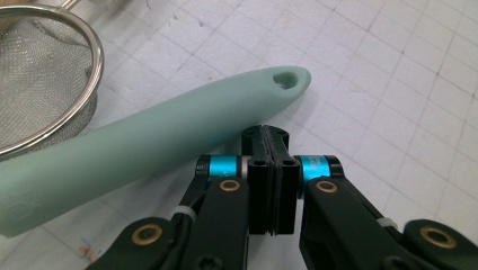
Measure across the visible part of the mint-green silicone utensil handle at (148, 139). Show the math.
Real span ~ 2.5 cm
Endpoints: (137, 113), (162, 171)
Span in pixels = sqrt((162 - 137)**2 + (171 - 113)**2) = 63 px
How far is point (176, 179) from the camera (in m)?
0.11
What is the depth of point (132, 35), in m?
0.13
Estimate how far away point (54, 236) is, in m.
0.09
